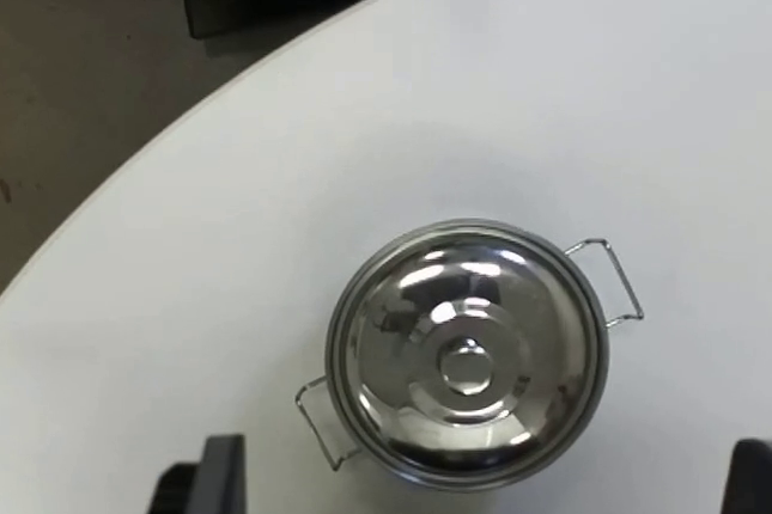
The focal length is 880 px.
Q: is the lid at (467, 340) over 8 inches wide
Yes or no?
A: no
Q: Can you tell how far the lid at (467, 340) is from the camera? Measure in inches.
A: 11.8
